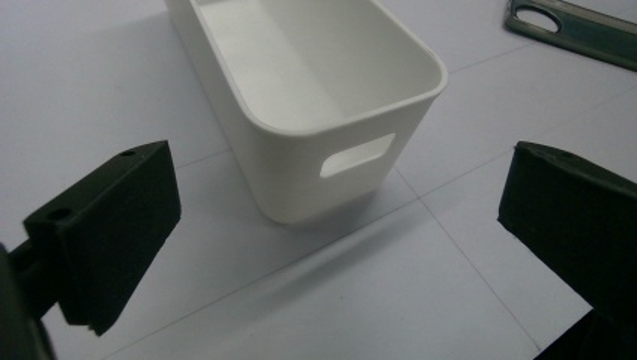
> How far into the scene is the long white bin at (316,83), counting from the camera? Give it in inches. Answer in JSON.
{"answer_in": 10.6}
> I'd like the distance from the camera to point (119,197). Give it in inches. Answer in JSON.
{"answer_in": 2.6}
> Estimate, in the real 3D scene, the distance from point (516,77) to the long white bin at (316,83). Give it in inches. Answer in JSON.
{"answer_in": 7.7}
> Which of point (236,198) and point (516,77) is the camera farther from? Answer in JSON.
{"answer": "point (516,77)"}
